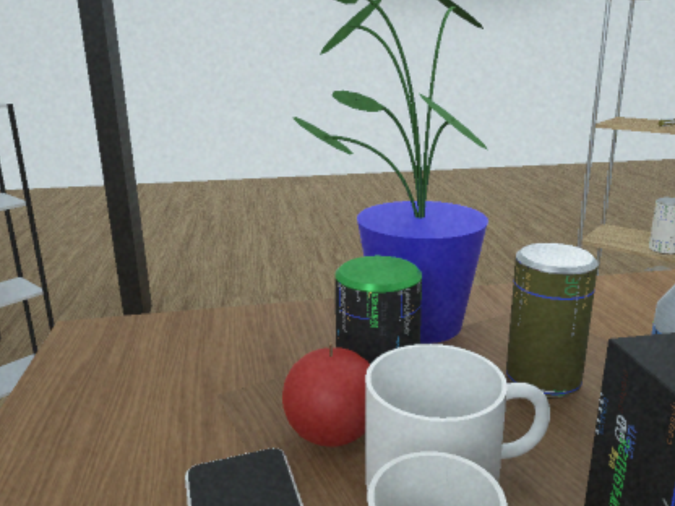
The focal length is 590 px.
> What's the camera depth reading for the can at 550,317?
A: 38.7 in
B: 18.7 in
B
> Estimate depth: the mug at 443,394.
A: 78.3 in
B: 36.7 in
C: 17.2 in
C
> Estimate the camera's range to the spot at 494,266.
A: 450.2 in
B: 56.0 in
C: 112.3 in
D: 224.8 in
C
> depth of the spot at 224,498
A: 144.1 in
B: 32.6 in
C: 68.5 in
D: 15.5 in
D
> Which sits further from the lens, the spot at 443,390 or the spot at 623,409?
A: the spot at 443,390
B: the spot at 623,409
A
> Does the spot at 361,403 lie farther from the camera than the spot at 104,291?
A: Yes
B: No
B
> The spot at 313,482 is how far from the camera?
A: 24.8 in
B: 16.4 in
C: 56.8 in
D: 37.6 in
B
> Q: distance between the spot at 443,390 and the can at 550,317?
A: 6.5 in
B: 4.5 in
B
